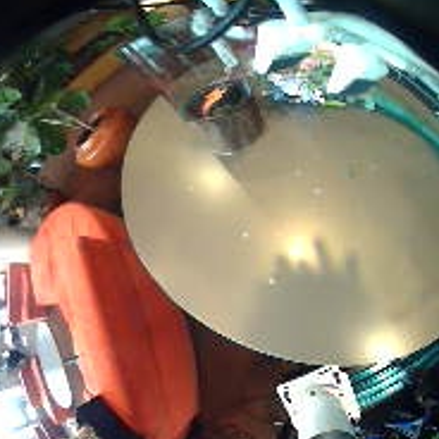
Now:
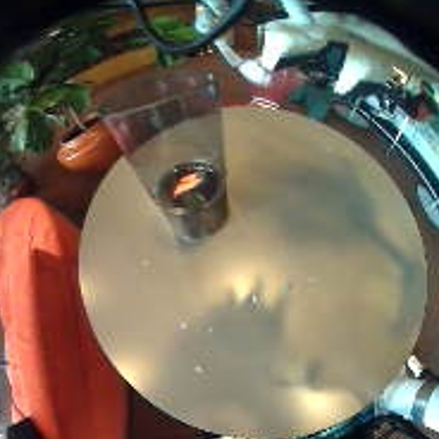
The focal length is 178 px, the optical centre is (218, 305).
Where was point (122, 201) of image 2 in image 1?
[154, 150]
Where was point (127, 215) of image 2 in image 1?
[162, 158]
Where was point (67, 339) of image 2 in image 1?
[130, 311]
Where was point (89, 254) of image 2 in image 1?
[133, 204]
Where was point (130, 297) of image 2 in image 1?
[182, 225]
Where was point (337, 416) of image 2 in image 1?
[434, 329]
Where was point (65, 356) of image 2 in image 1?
[130, 327]
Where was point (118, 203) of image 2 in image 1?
[150, 153]
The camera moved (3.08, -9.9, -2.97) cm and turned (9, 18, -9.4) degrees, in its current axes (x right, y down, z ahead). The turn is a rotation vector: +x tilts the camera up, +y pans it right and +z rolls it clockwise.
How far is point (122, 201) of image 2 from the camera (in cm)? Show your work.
In image 1: (154, 150)
Lens distortion: too large to triangulate
Estimated depth ≈ 35.0 cm
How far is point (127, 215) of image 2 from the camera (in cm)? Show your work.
In image 1: (162, 158)
Lens distortion: too large to triangulate
Estimated depth ≈ 34.5 cm
